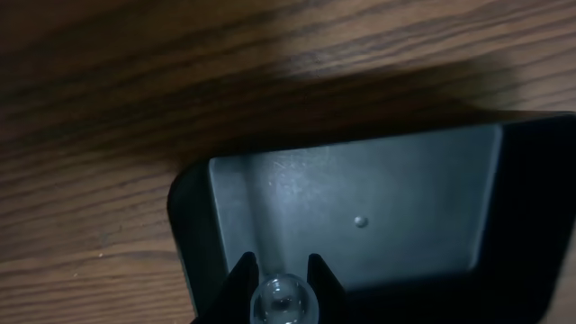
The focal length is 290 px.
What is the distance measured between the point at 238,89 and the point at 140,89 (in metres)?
0.04

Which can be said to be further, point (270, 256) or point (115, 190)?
point (270, 256)

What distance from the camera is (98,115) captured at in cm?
13.4

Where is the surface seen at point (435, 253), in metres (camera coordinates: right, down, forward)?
(0.098, 0.058, 0.186)

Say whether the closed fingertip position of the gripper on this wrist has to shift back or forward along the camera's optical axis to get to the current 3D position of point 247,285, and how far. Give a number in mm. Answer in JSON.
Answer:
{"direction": "back", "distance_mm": 23}

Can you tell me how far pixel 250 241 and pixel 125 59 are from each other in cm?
11.0

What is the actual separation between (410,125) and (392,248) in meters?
0.08

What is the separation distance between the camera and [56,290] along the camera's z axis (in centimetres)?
16.3

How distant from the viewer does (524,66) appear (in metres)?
0.15

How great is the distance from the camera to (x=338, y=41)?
13.8 cm

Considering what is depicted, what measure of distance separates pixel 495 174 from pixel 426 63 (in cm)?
7.9

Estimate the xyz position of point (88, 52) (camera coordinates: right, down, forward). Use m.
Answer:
(-0.084, -0.048, 0.125)

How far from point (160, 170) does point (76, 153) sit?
0.04 metres

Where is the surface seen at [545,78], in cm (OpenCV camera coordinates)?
(14.5, -4.6, 15.9)

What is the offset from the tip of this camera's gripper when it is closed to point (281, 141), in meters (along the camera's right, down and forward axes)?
(0.000, -0.047, 0.053)

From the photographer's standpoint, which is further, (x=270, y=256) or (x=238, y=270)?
(x=270, y=256)

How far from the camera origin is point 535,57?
15.4 cm

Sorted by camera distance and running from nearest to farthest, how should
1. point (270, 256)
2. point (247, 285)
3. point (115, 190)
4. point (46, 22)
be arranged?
1. point (247, 285)
2. point (46, 22)
3. point (115, 190)
4. point (270, 256)

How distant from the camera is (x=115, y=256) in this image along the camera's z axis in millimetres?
160

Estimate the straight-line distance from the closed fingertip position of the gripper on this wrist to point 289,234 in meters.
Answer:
0.07

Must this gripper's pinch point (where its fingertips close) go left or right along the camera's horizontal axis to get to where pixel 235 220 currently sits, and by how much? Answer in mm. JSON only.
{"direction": "left", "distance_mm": 26}

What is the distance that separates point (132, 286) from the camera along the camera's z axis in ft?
0.55

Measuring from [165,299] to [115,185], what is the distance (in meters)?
0.08

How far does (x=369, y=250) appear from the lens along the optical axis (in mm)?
178

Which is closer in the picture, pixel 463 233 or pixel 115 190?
pixel 115 190

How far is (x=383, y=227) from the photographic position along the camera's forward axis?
174mm

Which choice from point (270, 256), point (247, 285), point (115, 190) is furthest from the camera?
point (270, 256)
